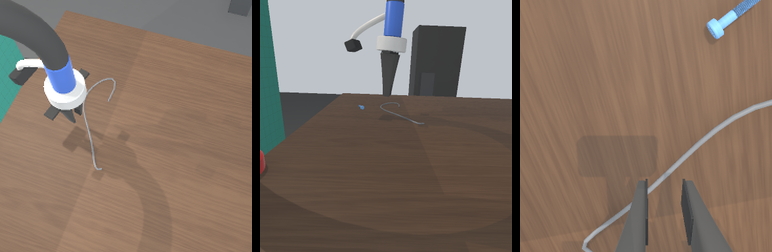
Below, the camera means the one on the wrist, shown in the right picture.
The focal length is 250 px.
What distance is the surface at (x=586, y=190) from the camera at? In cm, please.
20.1 centimetres.
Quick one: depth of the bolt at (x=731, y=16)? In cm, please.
Its depth is about 14.4 centimetres.
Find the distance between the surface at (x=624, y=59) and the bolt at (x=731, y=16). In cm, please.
Roughly 6.9 centimetres in a straight line.
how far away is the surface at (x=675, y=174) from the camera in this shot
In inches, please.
7.7 inches.
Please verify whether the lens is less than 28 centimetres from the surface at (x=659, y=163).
Yes.
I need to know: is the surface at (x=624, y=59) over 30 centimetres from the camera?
No.
